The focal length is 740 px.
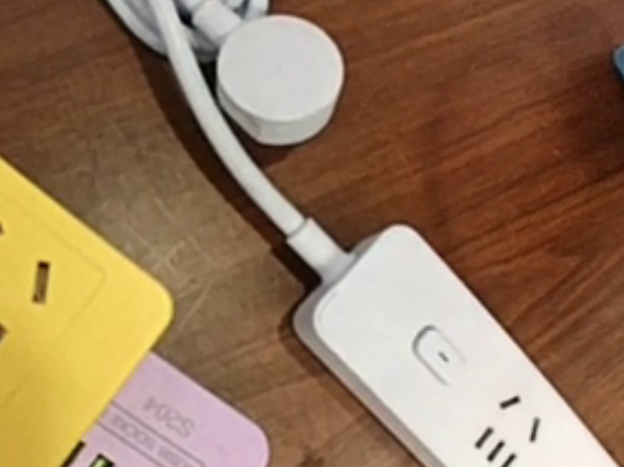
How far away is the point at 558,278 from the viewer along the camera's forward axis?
0.884 ft

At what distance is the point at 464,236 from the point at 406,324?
5.6 cm

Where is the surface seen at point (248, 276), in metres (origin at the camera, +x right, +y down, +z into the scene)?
(-0.020, 0.013, 0.231)

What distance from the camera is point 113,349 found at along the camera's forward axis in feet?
0.412

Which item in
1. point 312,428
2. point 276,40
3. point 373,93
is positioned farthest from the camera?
point 373,93

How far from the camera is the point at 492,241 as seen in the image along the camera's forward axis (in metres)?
0.262

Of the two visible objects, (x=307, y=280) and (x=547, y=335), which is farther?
(x=547, y=335)

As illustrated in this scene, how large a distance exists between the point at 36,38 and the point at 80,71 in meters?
0.018

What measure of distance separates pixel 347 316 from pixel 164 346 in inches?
2.21

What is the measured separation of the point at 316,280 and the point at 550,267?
9.3cm

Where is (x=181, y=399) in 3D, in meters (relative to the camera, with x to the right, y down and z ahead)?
(-0.034, 0.044, 0.189)

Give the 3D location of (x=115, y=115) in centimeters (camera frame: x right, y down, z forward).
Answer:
(-6.1, -3.7, 22.4)

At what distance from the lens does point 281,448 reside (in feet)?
0.743

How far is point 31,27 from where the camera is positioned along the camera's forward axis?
0.219m

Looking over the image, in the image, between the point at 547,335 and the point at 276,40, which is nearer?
the point at 276,40

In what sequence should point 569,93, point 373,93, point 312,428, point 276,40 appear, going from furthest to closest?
point 569,93 > point 373,93 > point 312,428 > point 276,40

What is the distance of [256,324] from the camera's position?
0.230 m

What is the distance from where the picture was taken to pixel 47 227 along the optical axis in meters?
0.126

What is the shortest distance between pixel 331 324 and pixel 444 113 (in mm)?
97

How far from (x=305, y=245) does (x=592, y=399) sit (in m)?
0.134

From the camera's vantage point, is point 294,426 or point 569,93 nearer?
point 294,426

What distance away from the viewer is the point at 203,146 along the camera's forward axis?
23.2cm

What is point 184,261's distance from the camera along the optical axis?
0.225 meters
